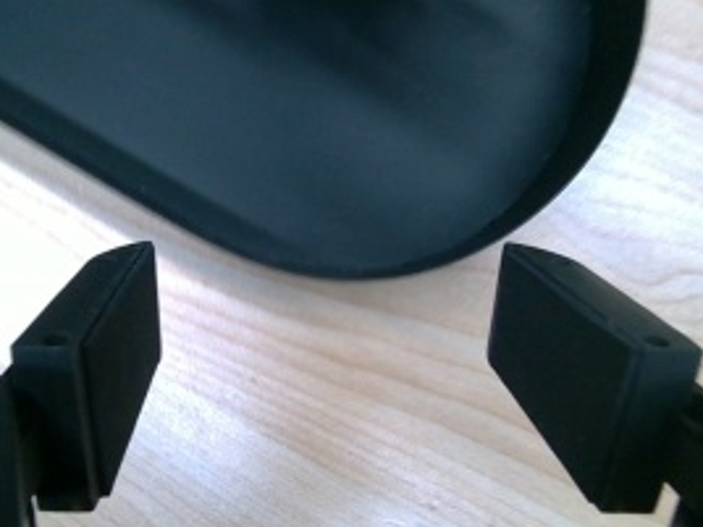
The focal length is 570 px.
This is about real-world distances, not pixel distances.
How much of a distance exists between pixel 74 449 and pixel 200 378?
11.3cm

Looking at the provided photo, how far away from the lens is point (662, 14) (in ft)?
0.613

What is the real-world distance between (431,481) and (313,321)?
6.3 centimetres

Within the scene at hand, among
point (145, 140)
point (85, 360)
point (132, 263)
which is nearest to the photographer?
point (85, 360)

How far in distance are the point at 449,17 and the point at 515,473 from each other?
0.144 metres

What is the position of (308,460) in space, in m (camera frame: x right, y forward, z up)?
(-0.014, 0.182, -0.063)

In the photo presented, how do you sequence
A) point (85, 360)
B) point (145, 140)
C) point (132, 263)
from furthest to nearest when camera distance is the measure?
point (145, 140) > point (132, 263) > point (85, 360)

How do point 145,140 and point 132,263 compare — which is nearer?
point 132,263

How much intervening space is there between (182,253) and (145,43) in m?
0.068

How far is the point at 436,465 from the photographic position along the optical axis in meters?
0.185

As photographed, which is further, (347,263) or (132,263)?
(347,263)

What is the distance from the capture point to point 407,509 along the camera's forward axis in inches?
7.26

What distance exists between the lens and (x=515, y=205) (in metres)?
0.182

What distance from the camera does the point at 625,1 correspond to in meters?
0.167

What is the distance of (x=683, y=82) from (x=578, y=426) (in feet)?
0.484

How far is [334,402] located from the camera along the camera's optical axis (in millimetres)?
182

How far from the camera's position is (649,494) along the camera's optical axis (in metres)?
0.080

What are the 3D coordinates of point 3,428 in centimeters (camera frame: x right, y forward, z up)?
(-3.7, 5.7, -1.8)

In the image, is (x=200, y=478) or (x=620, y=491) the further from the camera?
(x=200, y=478)

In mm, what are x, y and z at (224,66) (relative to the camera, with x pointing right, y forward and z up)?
(-40, 176, 62)

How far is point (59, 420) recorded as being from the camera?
0.067 metres

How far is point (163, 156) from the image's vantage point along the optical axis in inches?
6.93
